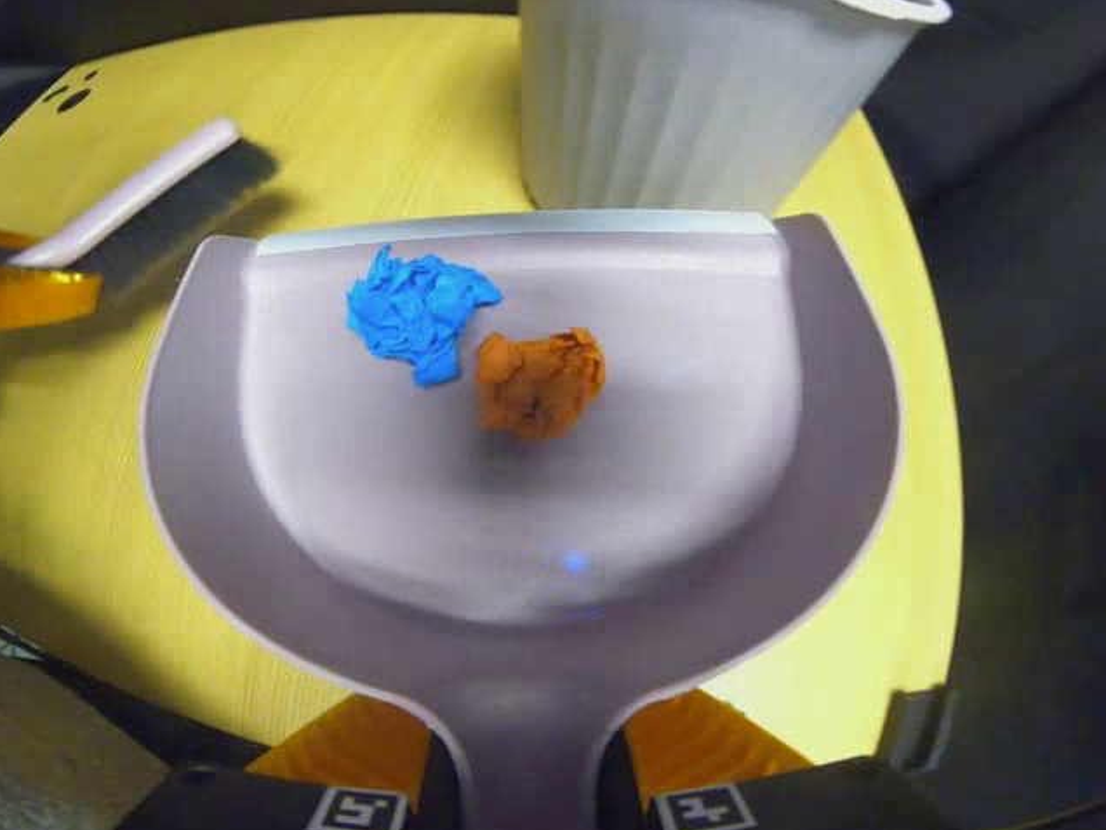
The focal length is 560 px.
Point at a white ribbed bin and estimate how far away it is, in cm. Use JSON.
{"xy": [696, 49], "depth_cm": 17.5}
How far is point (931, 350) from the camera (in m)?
0.321
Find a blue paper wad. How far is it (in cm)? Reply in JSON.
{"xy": [418, 312], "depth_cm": 17.1}
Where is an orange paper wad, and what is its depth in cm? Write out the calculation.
Pixel: (539, 380)
Opposite edges: (476, 391), (603, 382)
Apparent size = √((603 - 476)² + (391 - 382)²) = 127 px
True size ≈ 3.8 cm
Distance from the camera = focal length · true size / apparent size = 560 · 3.8 / 127 = 16.8 cm
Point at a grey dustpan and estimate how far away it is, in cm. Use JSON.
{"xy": [522, 519], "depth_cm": 15.9}
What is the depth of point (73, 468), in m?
0.266
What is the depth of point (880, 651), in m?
0.255
